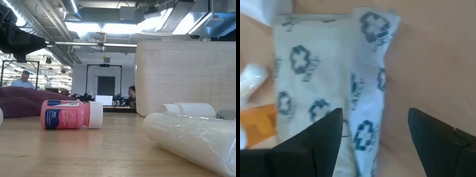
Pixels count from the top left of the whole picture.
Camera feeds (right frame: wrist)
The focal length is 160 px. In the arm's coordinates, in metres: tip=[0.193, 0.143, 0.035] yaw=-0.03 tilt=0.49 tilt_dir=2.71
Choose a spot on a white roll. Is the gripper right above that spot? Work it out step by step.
White roll: pixel (247, 84)
Spot straight below the gripper: (395, 101)
Offset right in the picture ≈ -0.189 m
Offset up in the picture ≈ 0.005 m
Picture right, in the arm's axes = (cos(yaw), sin(yaw)) = (cos(-0.03), sin(-0.03)) = (1.000, -0.030)
Picture up, in the arm's axes = (-sin(yaw), cos(yaw)) = (0.030, 1.000)
Move = offset right × picture right + offset up × picture up = -0.189 × (1.000, -0.030) + 0.005 × (0.030, 1.000) = (-0.189, 0.011) m
Target = tip + move = (0.193, 0.143) + (-0.189, 0.011) = (0.004, 0.154) m
Distance to move = √((-0.189)² + 0.011²) = 0.189 m
Lined up (within 0.02 m)? 0.189 ≥ 0.02, so no
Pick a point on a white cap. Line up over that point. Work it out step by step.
White cap: pixel (241, 130)
Spot straight below the gripper: (395, 101)
Offset right in the picture ≈ -0.134 m
Offset up in the picture ≈ -0.031 m
Picture right, in the arm's axes = (cos(yaw), sin(yaw)) = (cos(-0.03), sin(-0.03)) = (1.000, -0.030)
Picture up, in the arm's axes = (-sin(yaw), cos(yaw)) = (0.030, 1.000)
Move = offset right × picture right + offset up × picture up = -0.134 × (1.000, -0.030) + (-0.031) × (0.030, 1.000) = (-0.135, -0.027) m
Target = tip + move = (0.193, 0.143) + (-0.135, -0.027) = (0.058, 0.116) m
Distance to move = √((-0.135)² + (-0.027)²) = 0.138 m
Lined up before the move (within 0.02 m)? 0.138 ≥ 0.02, so no
